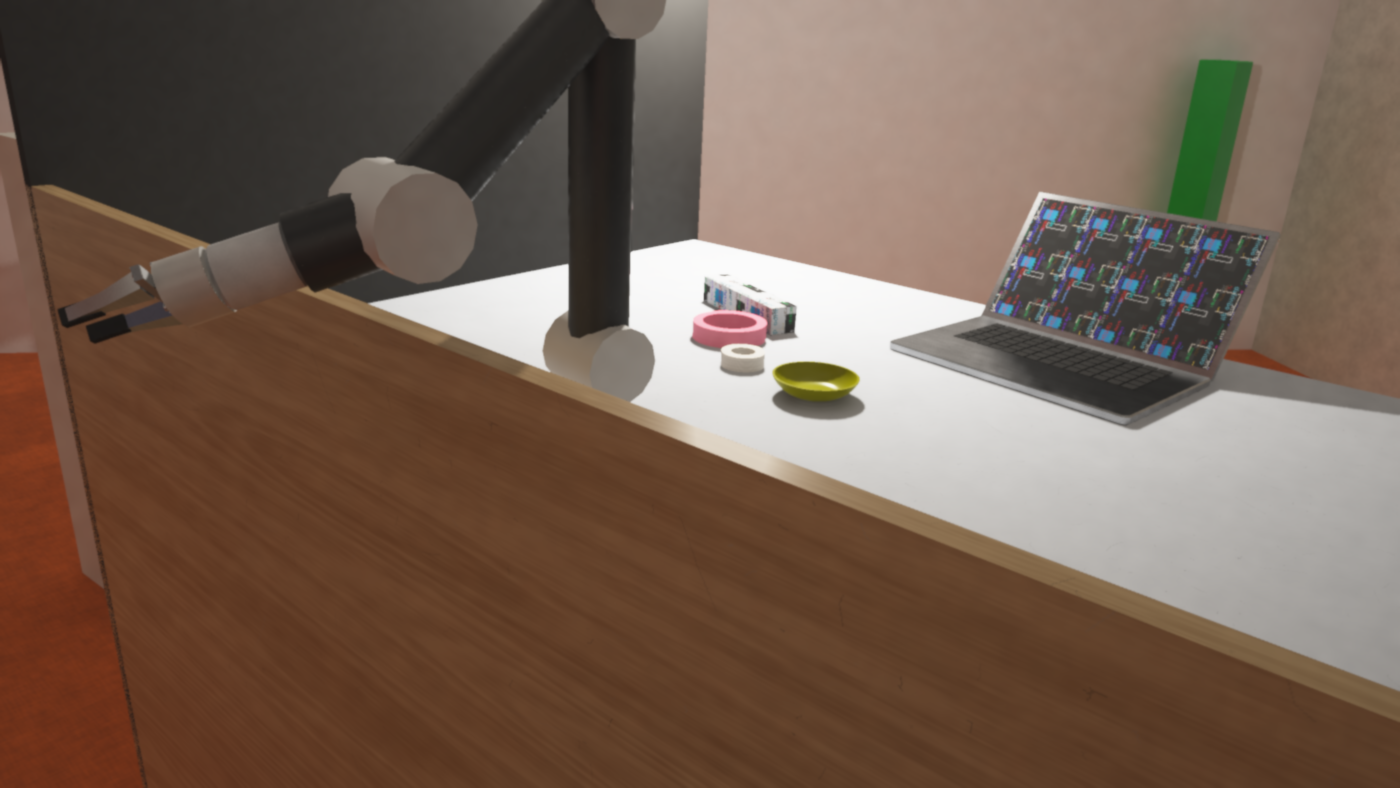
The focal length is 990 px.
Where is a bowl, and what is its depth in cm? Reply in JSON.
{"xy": [815, 380], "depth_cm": 121.4}
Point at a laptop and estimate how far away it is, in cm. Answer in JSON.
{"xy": [1107, 308], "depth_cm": 138.8}
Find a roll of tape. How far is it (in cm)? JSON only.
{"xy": [742, 358], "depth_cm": 124.2}
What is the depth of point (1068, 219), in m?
1.472
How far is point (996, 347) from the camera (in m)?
1.352
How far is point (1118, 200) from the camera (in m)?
4.157
